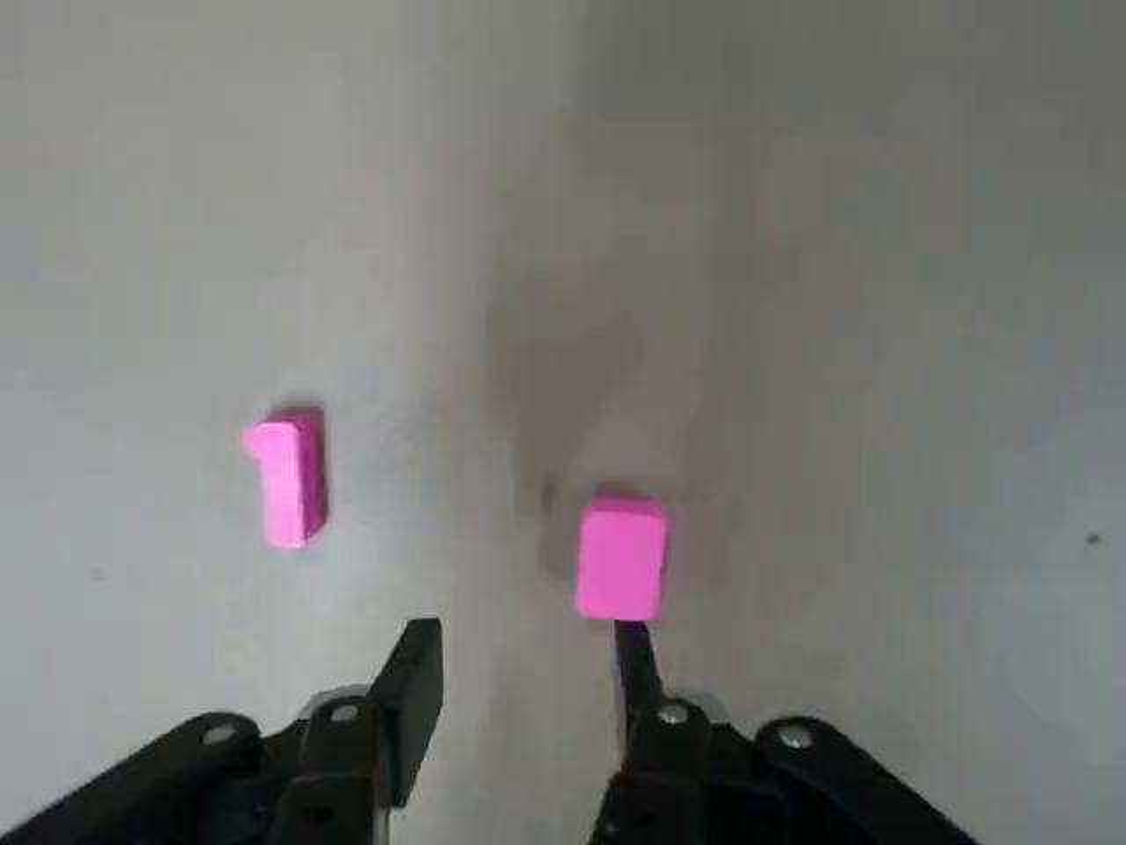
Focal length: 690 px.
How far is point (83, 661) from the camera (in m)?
0.222
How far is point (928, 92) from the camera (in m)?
0.168
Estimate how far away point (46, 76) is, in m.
0.178
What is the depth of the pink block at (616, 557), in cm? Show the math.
Physical size ≈ 2.4 cm
Endpoints: (578, 555), (664, 561)
Size in the image = √((664 − 578)² + (561 − 555)²) = 86 px
Depth = focal length × physical size / size in the image = 690 × 2.4 / 86 = 19.3 cm
